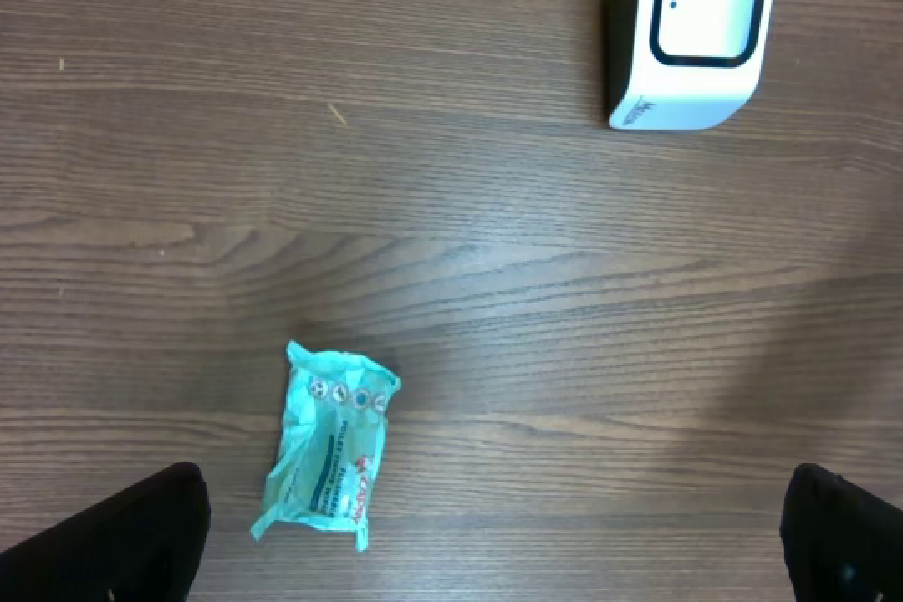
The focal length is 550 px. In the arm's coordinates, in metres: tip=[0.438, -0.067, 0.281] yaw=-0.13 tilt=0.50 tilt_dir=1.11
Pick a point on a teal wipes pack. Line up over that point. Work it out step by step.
Teal wipes pack: at (341, 385)
Spot straight below the gripper: (413, 358)
Offset right in the image ≈ -0.046 m
Offset up in the image ≈ -0.015 m
Image right, in the arm's axes = (cos(yaw), sin(yaw)) = (cos(-0.13), sin(-0.13)) = (0.992, -0.130)
Image up, in the arm's axes = (-sin(yaw), cos(yaw)) = (0.130, 0.992)
Move = offset right × image right + offset up × image up = -0.046 × (0.992, -0.130) + (-0.015) × (0.130, 0.992) = (-0.048, -0.009) m
Target = tip + move = (0.438, -0.067) + (-0.048, -0.009) = (0.390, -0.076) m
Distance to move = √((-0.048)² + (-0.009)²) = 0.049 m
Lined up before the move (within 0.02 m)? 0.049 ≥ 0.02, so no
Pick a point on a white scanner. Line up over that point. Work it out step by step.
White scanner: at (683, 42)
Spot straight below the gripper: (413, 358)
Offset right in the image ≈ 0.161 m
Offset up in the image ≈ 0.203 m
Image right, in the arm's axes = (cos(yaw), sin(yaw)) = (cos(-0.13), sin(-0.13)) = (0.992, -0.130)
Image up, in the arm's axes = (-sin(yaw), cos(yaw)) = (0.130, 0.992)
Move = offset right × image right + offset up × image up = 0.161 × (0.992, -0.130) + 0.203 × (0.130, 0.992) = (0.186, 0.180) m
Target = tip + move = (0.438, -0.067) + (0.186, 0.180) = (0.624, 0.113) m
Distance to move = √(0.186² + 0.180²) = 0.259 m
Lined up before the move (within 0.02 m)? 0.259 ≥ 0.02, so no
